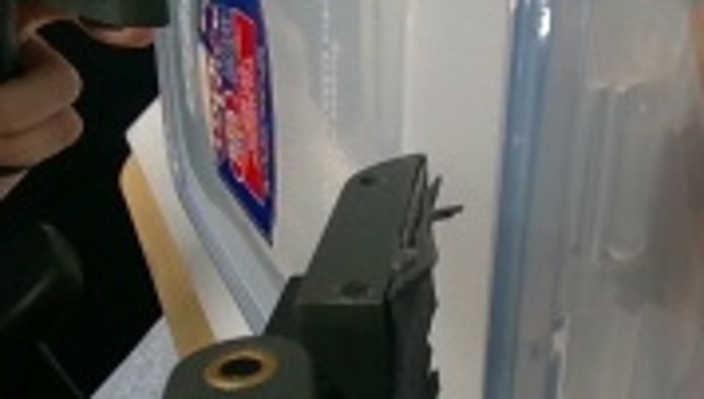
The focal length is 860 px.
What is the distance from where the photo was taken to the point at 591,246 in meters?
0.09

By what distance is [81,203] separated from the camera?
1413 millimetres

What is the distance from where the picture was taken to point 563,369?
0.10 meters

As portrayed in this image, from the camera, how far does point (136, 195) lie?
49.6cm

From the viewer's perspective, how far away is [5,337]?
44.5cm

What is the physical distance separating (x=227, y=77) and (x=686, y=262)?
0.507ft

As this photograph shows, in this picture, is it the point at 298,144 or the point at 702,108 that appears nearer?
the point at 702,108

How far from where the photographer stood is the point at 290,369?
7.2 centimetres

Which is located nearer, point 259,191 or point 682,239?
point 682,239

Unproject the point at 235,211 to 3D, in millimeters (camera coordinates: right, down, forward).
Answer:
(-31, 3, 248)

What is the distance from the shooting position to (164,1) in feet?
0.76

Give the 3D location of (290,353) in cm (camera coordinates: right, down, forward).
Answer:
(-0.5, 1.3, 7.4)

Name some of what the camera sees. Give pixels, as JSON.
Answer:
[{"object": "container", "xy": [456, 1]}]

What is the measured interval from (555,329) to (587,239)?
11mm

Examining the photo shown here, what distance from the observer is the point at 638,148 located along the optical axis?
88 millimetres

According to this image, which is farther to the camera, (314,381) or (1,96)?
(1,96)

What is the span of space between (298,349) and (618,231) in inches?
1.51

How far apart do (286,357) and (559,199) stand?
0.03m
